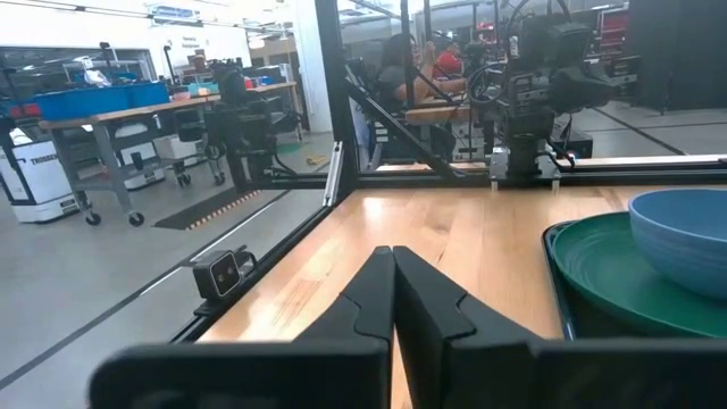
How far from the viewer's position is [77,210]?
3.845 meters

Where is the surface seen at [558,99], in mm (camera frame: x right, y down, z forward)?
(279, -150, 527)

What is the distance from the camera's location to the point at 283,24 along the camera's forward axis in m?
5.384

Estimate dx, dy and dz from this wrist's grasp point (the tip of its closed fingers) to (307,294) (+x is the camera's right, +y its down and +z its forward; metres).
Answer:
(-0.077, 0.089, 0.331)

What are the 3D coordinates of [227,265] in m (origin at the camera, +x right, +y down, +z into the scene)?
(-0.178, 0.080, 0.484)

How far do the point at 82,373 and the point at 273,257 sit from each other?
1605 mm

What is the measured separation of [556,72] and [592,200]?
0.715 feet

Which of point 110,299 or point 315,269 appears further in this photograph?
point 110,299

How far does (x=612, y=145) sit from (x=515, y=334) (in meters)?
4.319

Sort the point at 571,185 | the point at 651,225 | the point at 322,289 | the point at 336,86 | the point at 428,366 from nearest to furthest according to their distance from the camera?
1. the point at 428,366
2. the point at 651,225
3. the point at 322,289
4. the point at 571,185
5. the point at 336,86

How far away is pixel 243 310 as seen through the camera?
1.393 ft

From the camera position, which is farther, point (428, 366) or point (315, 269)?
point (315, 269)

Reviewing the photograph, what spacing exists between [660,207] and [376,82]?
1.993m

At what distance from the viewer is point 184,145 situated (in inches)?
153.41

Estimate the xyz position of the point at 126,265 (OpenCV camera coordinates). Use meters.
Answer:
(-1.654, 0.427, 2.564)

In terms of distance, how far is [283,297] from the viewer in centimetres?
44.2

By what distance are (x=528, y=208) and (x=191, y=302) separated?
6.093 ft

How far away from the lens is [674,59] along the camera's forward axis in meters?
4.236

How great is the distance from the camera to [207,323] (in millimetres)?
414

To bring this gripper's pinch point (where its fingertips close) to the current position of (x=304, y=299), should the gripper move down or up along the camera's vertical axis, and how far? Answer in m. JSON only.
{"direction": "down", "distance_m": 0.092}

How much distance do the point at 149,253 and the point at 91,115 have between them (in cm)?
116.6

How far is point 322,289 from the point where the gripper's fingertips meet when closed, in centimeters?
35.4

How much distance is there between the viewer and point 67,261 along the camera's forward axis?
8.994 feet

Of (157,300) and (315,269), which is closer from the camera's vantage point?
(315,269)

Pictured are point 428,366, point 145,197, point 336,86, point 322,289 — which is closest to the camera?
point 428,366

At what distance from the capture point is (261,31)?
17.461 ft

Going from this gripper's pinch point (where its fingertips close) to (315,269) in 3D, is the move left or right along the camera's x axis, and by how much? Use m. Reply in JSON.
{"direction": "left", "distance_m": 0.075}
